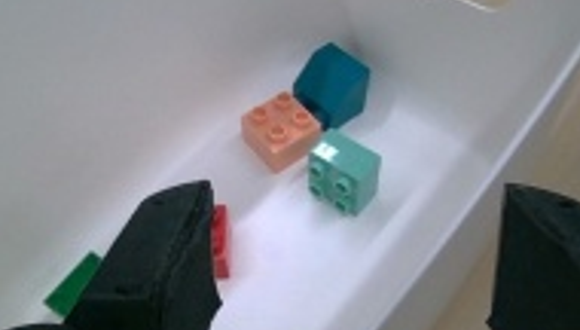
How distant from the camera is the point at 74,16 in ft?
0.908

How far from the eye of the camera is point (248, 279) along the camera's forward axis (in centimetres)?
32.5

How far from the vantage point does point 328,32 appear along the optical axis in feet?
1.246

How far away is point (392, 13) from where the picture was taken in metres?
0.349

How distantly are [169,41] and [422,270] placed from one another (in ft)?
0.681

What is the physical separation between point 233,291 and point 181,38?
0.128 metres

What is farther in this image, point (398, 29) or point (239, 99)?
point (239, 99)

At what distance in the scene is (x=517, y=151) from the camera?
19.3 cm

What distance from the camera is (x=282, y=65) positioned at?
391mm

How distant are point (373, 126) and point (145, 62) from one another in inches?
5.21

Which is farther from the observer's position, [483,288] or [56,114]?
[483,288]

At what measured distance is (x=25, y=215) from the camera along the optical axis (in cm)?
29.7

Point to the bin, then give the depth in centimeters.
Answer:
(35, 68), 27.2 centimeters

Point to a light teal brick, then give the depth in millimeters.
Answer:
(346, 172), 321 millimeters

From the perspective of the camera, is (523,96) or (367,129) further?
(367,129)

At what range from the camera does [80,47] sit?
287mm

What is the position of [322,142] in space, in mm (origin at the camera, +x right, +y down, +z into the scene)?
(16, -11, 333)

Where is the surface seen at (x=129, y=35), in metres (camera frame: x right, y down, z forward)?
(-0.073, -0.059, 0.307)

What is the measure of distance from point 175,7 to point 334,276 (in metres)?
0.150
